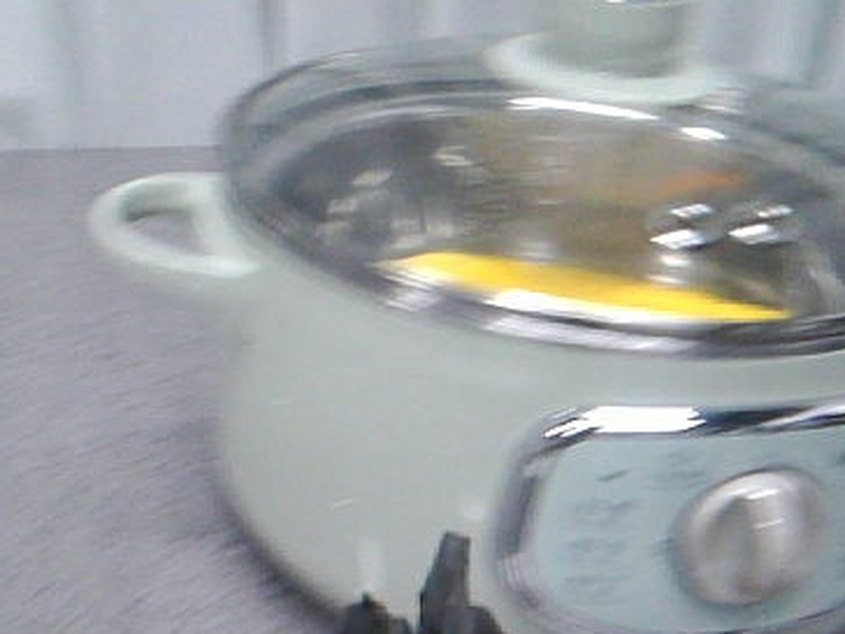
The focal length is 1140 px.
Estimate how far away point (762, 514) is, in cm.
28.2
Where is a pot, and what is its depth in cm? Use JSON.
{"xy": [641, 402], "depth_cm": 27.5}
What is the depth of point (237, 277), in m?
0.318
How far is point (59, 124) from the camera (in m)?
0.698
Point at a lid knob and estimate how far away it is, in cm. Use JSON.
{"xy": [616, 12], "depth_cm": 32.0}
